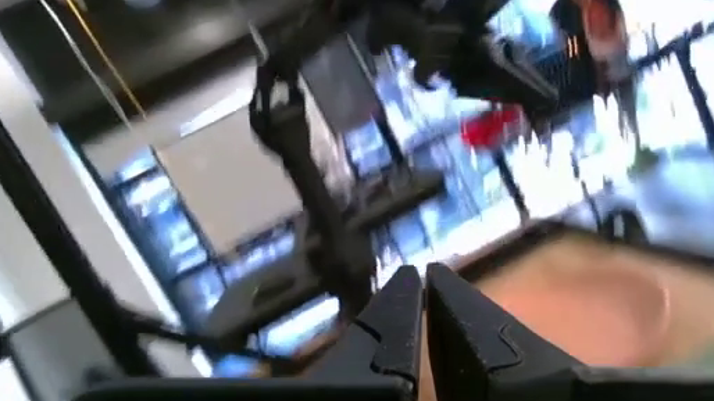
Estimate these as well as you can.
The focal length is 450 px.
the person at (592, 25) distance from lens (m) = 2.48
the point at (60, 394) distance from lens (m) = 2.22
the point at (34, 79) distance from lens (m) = 3.46
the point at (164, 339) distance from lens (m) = 0.72
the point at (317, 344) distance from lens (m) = 0.84
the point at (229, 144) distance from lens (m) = 3.36
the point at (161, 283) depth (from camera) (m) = 3.65
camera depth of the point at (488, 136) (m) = 2.64
